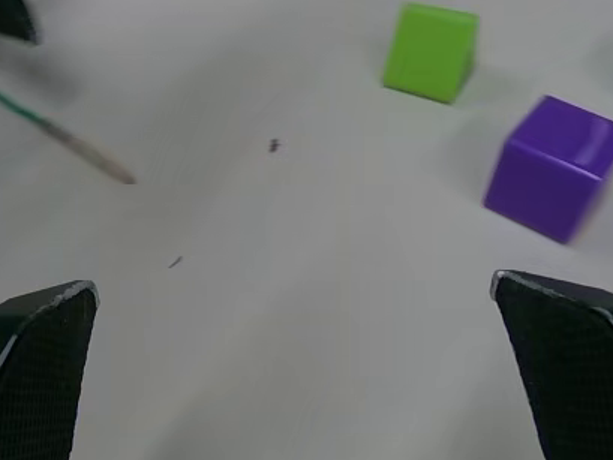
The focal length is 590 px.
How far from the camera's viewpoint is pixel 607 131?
18.3 cm

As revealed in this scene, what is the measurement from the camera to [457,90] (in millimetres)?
238

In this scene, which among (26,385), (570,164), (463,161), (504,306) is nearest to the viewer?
(26,385)

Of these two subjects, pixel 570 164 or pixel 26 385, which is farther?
pixel 570 164

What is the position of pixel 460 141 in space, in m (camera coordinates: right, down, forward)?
(0.056, -0.032, 0.225)

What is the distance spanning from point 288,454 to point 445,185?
0.359 ft

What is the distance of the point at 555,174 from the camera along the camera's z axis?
0.179 metres

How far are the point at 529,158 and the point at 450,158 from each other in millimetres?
40

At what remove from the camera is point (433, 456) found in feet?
0.440

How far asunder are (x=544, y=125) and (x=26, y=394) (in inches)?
6.59

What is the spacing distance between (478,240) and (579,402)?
0.370ft

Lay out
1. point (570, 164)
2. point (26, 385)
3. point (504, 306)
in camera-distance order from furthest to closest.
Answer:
point (570, 164)
point (504, 306)
point (26, 385)

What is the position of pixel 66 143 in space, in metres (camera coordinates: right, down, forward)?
(-0.096, -0.035, 0.226)

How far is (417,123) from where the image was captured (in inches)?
9.16

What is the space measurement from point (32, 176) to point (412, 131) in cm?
14.6

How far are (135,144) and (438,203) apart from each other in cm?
11.5

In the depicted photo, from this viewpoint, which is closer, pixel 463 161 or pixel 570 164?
pixel 570 164

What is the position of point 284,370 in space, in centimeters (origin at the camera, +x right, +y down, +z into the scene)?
(-0.6, 3.8, 15.9)

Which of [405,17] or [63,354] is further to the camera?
[405,17]

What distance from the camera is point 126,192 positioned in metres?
0.207

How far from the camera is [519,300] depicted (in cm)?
10.0

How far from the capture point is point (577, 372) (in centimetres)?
8.2

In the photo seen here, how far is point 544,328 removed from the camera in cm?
9.1
